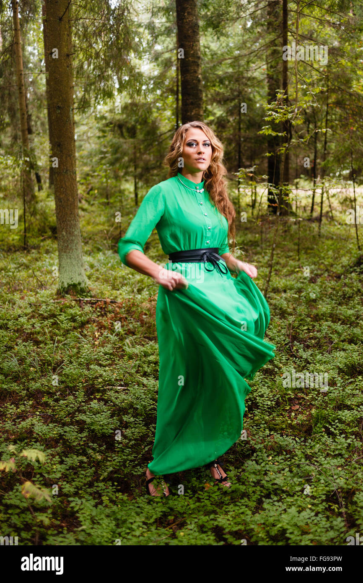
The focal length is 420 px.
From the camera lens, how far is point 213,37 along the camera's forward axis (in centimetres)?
1025

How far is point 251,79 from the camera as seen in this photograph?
10.4m

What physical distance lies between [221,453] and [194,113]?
211 inches

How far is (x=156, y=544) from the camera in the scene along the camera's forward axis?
2402 mm

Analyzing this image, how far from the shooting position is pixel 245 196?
40.3 ft

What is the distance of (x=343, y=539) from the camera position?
2377 millimetres

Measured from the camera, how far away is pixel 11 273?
27.0 feet

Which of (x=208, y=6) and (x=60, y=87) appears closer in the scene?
(x=60, y=87)

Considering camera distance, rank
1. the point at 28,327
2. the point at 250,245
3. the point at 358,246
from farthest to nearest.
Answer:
the point at 250,245 → the point at 358,246 → the point at 28,327

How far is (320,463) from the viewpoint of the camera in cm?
311

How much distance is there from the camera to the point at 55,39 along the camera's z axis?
596cm

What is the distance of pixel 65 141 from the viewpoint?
20.3ft

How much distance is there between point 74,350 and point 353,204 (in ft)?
32.6

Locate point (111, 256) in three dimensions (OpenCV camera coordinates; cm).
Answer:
(-155, -77, 941)

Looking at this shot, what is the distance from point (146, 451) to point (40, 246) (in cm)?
827

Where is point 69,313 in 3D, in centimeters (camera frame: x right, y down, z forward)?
(-155, 31, 589)

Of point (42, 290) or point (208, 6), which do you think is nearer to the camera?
point (42, 290)

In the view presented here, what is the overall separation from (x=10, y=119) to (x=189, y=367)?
1155 centimetres

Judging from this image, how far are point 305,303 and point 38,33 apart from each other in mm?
10480

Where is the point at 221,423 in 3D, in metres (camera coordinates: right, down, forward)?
(0.27, 0.87, 2.79)
